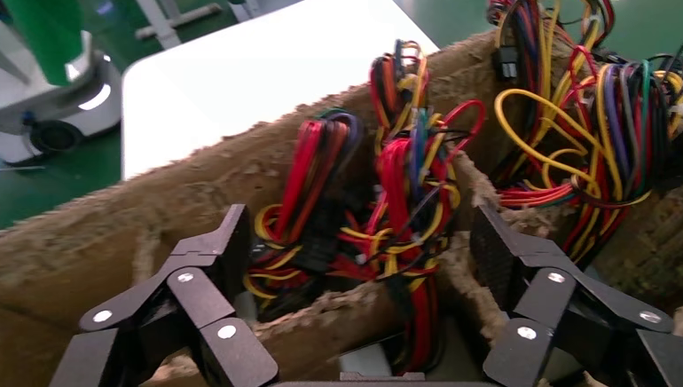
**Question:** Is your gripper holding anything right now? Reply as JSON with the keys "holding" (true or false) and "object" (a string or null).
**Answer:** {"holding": false, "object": null}

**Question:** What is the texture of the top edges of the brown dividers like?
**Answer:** The edges are rough and ragged, as if torn.

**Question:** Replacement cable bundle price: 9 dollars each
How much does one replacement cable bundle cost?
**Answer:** One replacement cable bundle costs 9 dollars.

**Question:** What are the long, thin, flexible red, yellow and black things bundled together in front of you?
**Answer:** Bundles of wires

**Question:** How far into the scene is the spot @ (90, 238), counting from the camera?
**Answer:** 22.7 cm.

